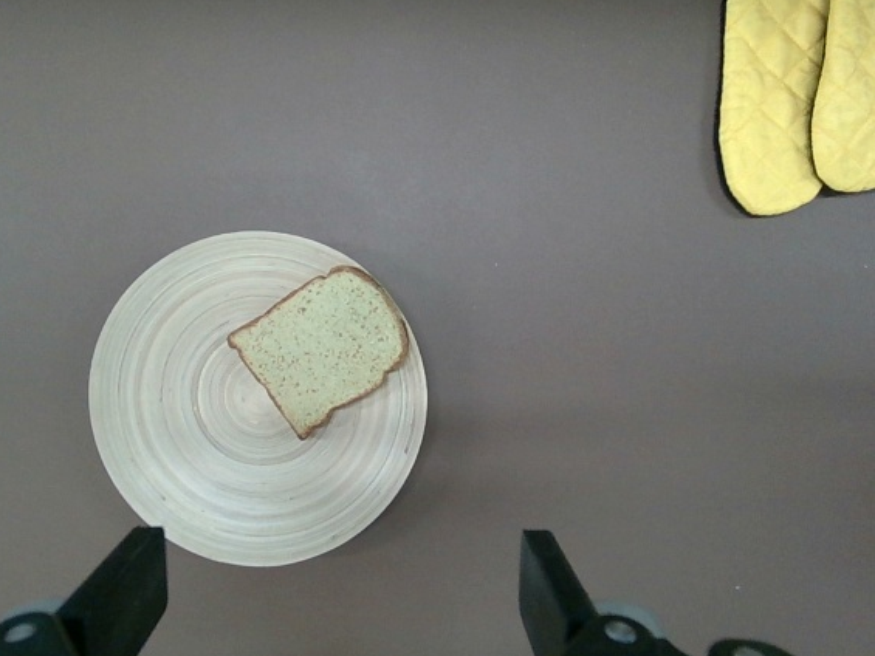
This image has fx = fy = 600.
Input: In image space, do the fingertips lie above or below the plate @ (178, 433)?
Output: In the picture, the fingertips are below the plate @ (178, 433).
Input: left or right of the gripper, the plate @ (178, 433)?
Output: left
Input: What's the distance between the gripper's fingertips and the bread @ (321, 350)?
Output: Looks like 36.3 cm.
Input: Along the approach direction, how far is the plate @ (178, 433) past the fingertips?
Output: The plate @ (178, 433): 38.7 cm.
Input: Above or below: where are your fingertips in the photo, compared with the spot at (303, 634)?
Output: The fingertips appear above the spot at (303, 634) in the photo.
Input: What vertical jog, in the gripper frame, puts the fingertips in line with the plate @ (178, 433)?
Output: Move 8.3 cm down.
